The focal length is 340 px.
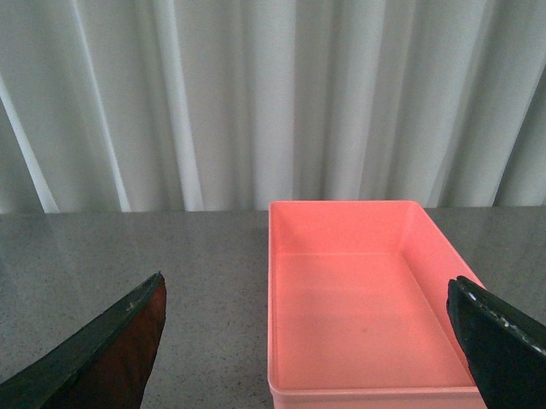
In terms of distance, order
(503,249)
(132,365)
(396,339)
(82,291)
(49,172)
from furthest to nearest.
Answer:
1. (49,172)
2. (503,249)
3. (82,291)
4. (396,339)
5. (132,365)

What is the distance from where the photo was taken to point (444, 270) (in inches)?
17.85

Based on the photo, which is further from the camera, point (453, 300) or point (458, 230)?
point (458, 230)

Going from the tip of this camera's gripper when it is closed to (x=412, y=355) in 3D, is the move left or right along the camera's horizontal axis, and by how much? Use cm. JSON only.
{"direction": "right", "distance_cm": 16.3}

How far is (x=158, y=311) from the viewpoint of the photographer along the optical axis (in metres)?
0.095

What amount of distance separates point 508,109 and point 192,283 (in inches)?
25.74

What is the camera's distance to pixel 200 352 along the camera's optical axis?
421 millimetres

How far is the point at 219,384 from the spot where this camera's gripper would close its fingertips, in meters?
0.340

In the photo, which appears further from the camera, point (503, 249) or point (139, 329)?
point (503, 249)

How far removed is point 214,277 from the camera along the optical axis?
54.3 centimetres

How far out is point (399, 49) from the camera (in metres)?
0.601

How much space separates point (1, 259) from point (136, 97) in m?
0.372

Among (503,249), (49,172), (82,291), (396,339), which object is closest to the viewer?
(396,339)

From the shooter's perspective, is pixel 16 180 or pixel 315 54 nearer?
pixel 315 54

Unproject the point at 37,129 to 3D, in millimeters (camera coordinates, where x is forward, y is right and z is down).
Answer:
(637, -447, -151)

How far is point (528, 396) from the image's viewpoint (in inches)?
2.82

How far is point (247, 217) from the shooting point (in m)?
0.702

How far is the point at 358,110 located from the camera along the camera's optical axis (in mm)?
631

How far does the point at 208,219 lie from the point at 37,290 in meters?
0.311

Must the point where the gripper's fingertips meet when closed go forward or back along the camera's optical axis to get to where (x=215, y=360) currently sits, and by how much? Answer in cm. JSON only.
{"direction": "forward", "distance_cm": 31.0}

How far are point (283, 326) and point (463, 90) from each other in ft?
1.706

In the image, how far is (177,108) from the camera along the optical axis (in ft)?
2.045

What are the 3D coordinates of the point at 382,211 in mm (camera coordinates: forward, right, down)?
(566, 182, 5)

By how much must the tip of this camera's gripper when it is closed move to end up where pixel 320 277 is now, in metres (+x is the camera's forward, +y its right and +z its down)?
(0.439, 0.067, 0.087)

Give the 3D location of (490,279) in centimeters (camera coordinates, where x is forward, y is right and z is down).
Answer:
(53.0, 34.3, 11.2)

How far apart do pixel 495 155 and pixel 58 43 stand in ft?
2.788

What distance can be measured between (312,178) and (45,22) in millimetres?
558
